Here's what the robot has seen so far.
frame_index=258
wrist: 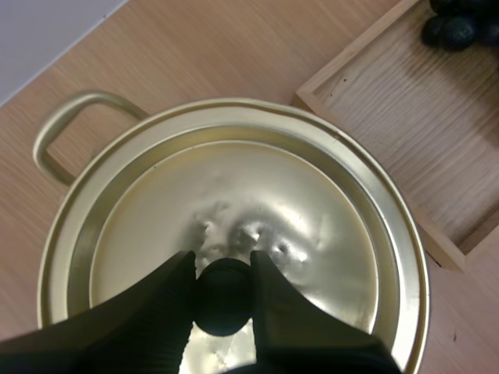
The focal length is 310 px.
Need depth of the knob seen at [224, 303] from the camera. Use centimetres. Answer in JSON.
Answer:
{"value_cm": 11.1}
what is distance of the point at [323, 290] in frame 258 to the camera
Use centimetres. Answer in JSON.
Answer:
{"value_cm": 13.9}
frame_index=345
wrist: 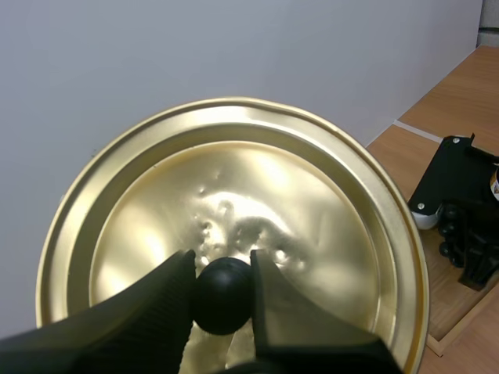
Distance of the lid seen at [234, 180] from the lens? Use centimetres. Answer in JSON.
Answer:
{"value_cm": 14.8}
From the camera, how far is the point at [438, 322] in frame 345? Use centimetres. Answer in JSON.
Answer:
{"value_cm": 37.8}
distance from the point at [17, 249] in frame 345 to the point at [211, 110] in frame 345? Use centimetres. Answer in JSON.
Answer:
{"value_cm": 33.1}
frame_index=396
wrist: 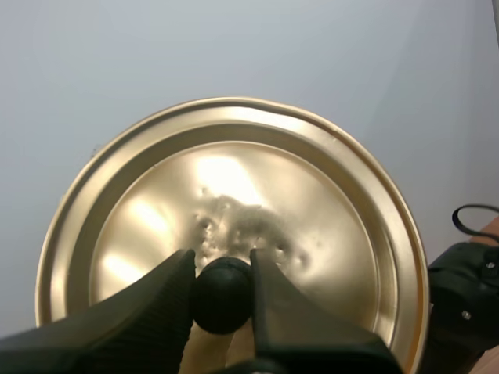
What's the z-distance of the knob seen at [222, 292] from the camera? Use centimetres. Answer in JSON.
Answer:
{"value_cm": 11.1}
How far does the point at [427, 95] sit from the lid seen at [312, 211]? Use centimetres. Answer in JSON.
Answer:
{"value_cm": 54.4}
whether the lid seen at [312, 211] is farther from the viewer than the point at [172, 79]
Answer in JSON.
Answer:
{"value": false}
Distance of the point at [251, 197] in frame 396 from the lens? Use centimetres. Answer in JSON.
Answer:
{"value_cm": 14.5}
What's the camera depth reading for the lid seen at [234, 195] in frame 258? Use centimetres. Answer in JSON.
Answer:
{"value_cm": 14.5}
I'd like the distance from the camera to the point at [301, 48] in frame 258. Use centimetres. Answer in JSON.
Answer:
{"value_cm": 23.1}
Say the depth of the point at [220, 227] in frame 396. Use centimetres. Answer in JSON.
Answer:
{"value_cm": 14.2}
